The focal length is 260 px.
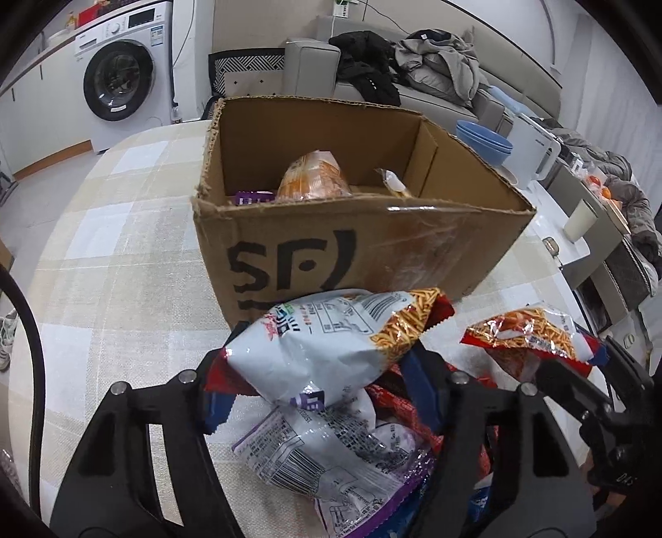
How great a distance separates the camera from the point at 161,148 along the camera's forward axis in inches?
14.19

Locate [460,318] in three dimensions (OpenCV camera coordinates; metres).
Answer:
(0.124, 0.052, 0.208)

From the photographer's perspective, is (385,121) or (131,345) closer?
(131,345)

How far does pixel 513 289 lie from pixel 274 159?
31.9 cm

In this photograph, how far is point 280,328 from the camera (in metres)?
0.093

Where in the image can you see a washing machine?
(124,79)

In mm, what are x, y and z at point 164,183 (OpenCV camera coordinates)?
(-229, -111, 298)

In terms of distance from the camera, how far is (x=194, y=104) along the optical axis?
4.663ft

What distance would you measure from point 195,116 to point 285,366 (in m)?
2.052

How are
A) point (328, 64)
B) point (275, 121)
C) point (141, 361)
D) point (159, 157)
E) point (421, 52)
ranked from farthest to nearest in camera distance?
point (421, 52)
point (328, 64)
point (159, 157)
point (275, 121)
point (141, 361)

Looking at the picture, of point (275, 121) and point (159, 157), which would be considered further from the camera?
point (159, 157)

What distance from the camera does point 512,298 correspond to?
0.230 m

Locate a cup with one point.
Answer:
(579, 219)

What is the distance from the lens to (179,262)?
0.739ft

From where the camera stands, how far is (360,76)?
1215 mm

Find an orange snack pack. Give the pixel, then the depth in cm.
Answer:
(313,178), 21.0 cm

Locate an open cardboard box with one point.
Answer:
(356,244)

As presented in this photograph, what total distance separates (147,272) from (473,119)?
7.410ft

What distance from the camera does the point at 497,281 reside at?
243mm

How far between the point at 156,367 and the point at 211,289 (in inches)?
3.46

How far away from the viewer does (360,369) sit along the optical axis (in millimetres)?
89
